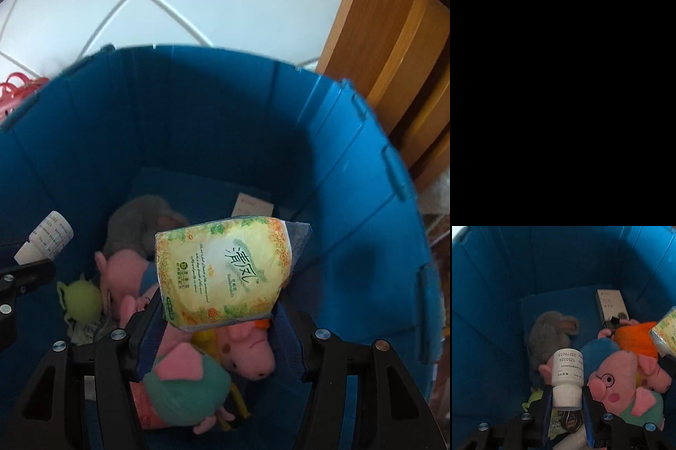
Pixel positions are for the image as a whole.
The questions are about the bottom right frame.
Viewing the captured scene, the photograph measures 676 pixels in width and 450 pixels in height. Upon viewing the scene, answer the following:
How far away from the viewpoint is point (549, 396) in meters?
0.106

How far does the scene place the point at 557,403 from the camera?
0.347ft

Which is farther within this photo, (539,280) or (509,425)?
(539,280)

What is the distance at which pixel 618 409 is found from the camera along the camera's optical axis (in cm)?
19.9

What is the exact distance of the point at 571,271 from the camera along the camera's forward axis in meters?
0.364

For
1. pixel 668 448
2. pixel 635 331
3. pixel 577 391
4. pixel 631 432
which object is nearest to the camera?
pixel 668 448

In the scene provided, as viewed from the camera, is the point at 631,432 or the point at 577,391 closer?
the point at 631,432

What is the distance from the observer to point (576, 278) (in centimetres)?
38.7

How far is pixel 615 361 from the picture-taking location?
22.5 centimetres

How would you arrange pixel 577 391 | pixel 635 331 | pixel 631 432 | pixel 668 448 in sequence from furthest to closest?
pixel 635 331
pixel 577 391
pixel 631 432
pixel 668 448

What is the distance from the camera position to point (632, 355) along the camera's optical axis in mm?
220

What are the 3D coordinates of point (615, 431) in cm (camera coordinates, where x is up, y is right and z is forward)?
(-5.1, 2.9, 6.2)

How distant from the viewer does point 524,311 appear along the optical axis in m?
0.392

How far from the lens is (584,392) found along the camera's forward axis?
11.0 centimetres

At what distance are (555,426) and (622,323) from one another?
0.916ft

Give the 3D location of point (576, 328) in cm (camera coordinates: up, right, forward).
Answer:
(2.4, 3.1, 34.6)

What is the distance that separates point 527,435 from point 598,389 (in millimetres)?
168

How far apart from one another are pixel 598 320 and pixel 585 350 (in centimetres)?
13.0

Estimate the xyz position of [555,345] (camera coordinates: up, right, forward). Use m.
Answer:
(-0.017, -0.017, 0.311)

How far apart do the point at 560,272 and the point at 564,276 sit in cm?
2.2

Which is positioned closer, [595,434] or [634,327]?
[595,434]

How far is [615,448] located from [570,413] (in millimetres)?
230
